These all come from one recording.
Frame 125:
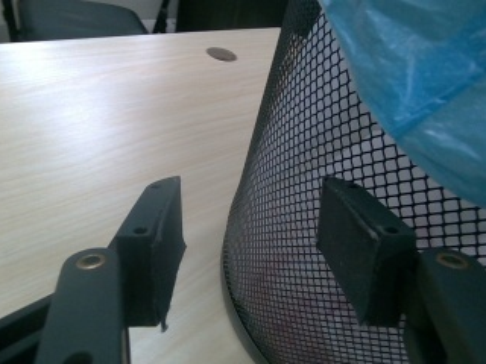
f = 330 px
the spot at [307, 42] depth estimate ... 11 cm
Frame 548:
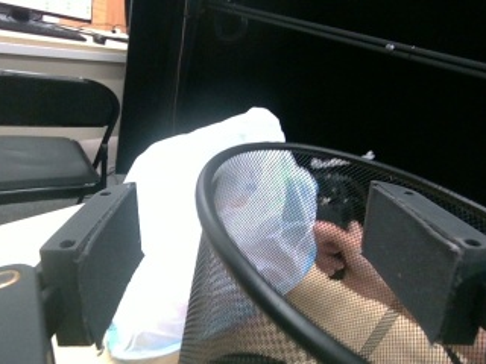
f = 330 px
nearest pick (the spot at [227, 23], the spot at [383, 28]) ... The spot at [383, 28]
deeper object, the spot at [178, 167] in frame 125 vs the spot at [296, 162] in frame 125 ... The spot at [178, 167] in frame 125
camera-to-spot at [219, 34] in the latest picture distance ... 154 cm
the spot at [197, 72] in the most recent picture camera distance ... 165 cm
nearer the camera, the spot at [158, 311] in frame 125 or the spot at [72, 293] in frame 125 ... The spot at [72, 293] in frame 125
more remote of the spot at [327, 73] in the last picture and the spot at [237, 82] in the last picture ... The spot at [237, 82] in the last picture
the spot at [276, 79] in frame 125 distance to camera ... 14 cm
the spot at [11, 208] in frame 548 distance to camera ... 144 cm
